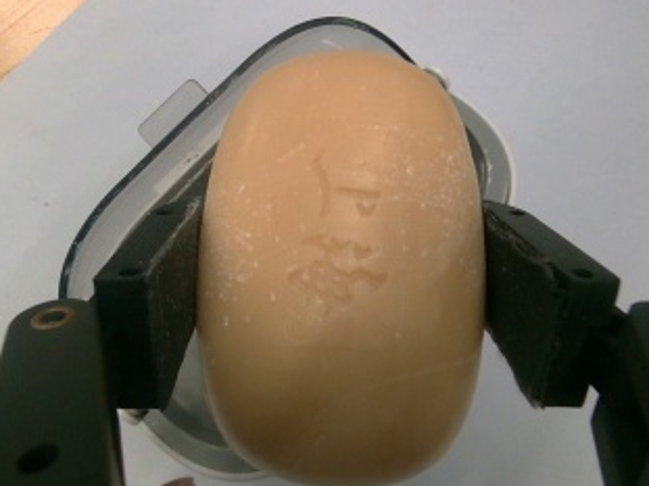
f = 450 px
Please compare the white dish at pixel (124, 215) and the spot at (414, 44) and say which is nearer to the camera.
the white dish at pixel (124, 215)
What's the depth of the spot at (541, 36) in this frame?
roughly 195 mm
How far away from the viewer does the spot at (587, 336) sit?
roughly 77 mm
